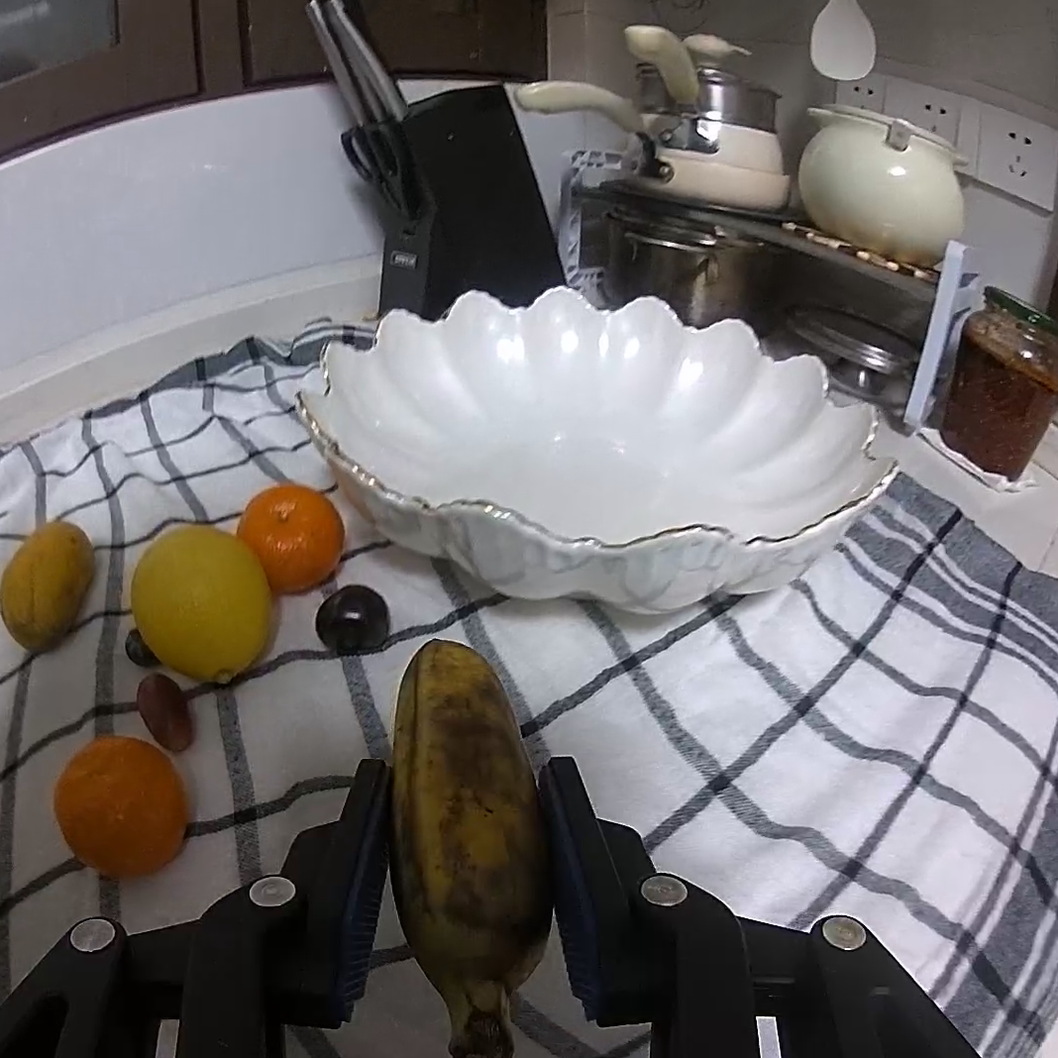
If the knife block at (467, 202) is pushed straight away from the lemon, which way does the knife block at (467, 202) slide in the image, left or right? right
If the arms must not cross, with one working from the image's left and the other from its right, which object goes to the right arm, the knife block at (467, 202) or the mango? the knife block
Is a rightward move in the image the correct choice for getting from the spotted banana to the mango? no
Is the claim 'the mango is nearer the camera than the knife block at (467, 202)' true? yes
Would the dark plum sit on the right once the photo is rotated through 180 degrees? yes
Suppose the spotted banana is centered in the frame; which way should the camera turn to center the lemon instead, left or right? left
